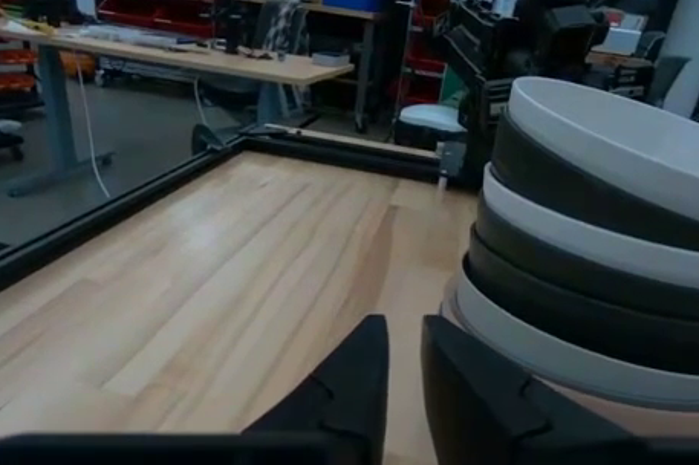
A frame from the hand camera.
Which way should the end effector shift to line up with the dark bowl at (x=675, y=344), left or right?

right

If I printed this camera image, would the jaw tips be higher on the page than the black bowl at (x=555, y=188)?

no

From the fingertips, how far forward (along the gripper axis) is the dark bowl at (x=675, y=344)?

approx. 0.068 metres

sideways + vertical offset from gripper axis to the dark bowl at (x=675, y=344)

0.106 metres right, 0.040 metres down

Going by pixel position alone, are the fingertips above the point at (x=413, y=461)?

yes

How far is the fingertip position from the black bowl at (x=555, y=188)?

approx. 0.109 metres

